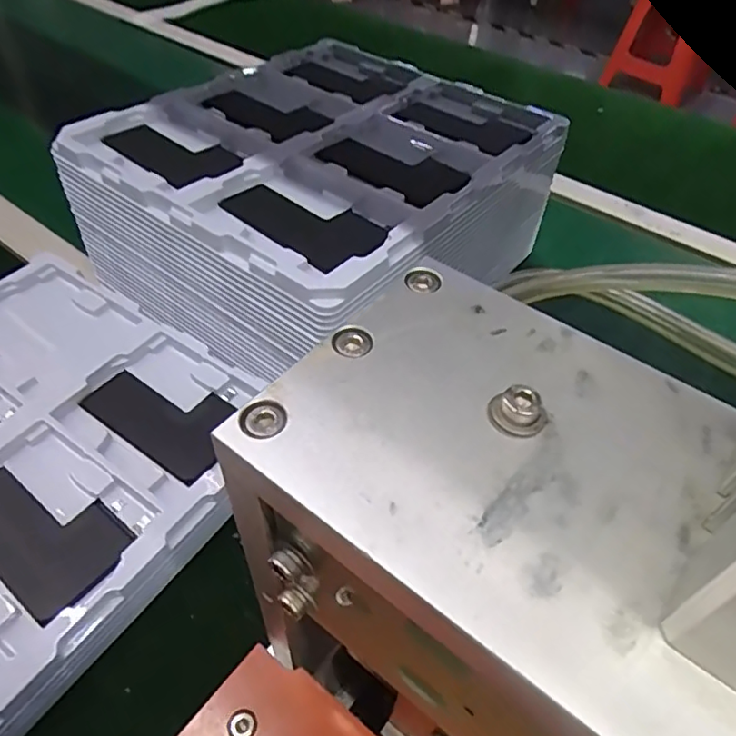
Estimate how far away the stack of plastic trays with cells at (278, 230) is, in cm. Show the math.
Edges: (96, 276), (567, 120)
Actual size: about 41.7 cm
Apparent size = sqrt((567 - 96)^2 + (276 - 120)^2) = 496 px
Focal length: about 570 px
Depth = focal length * actual size / apparent size = 570 * 41.7 / 496 = 47.9 cm
